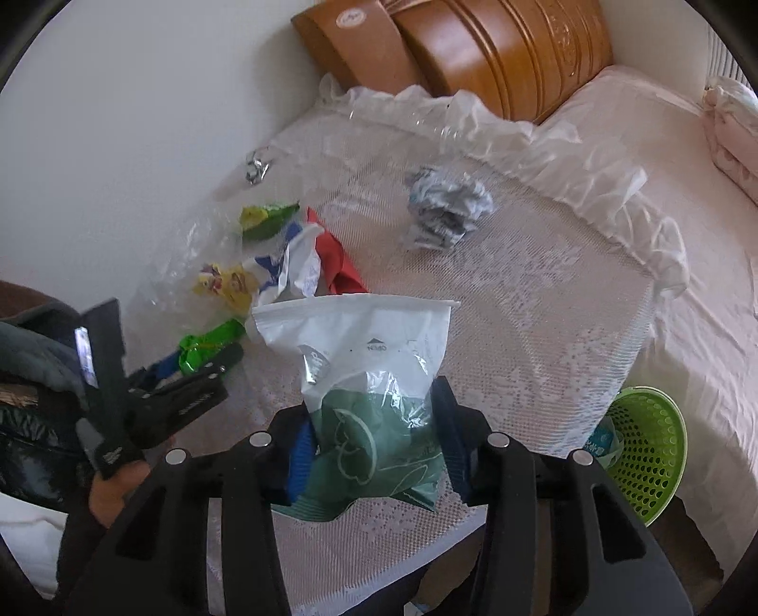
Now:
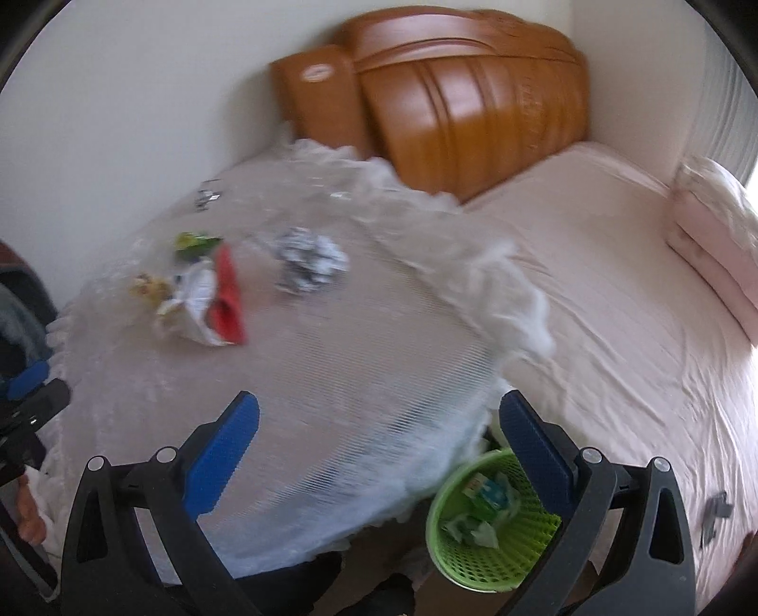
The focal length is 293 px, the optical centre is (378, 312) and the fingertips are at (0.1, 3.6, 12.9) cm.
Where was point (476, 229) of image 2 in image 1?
[607, 158]
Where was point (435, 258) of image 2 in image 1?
[581, 191]
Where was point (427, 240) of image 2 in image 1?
[565, 172]
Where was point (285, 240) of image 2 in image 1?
[422, 183]
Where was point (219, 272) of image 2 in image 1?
[318, 241]
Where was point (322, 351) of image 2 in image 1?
[498, 314]
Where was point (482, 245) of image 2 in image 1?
[622, 174]
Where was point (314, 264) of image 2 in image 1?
[464, 208]
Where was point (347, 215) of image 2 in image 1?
[459, 153]
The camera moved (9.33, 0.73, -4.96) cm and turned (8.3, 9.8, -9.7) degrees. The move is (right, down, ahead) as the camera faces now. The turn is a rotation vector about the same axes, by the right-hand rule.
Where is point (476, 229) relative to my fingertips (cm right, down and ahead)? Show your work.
Match in image 1: (607, 158)
Lens distortion: too large to triangulate
Estimated depth ≈ 27.6 cm
Right of the camera ≈ 9.9 cm
Down from the camera ≈ -8.3 cm
From the fingertips = (right, down, depth) - fingertips = (9.9, -8.3, 27.6) - (0.1, 3.6, 12.9) = (9.8, -11.9, 14.7) cm
Would closing now pinch that exact spot? no
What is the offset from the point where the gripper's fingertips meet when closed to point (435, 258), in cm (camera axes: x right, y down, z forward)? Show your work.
Match in image 1: (581, 191)
Lens distortion: too large to triangulate
Estimated depth ≈ 27.4 cm
Right of the camera ≈ 5.5 cm
Down from the camera ≈ -5.1 cm
From the fingertips = (right, down, depth) - fingertips = (5.5, -5.1, 27.4) - (0.1, 3.6, 12.9) = (5.4, -8.7, 14.5) cm
Would closing now pinch that exact spot? no
